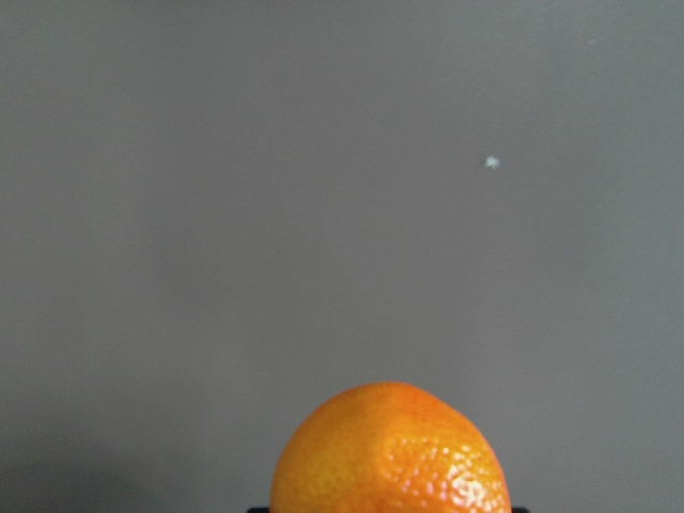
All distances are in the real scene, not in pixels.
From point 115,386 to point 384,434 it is 187 mm.
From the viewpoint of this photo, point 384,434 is 125 mm away.
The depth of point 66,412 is 262 mm.
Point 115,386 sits 258 mm from the camera.
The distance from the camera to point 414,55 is 243 mm.
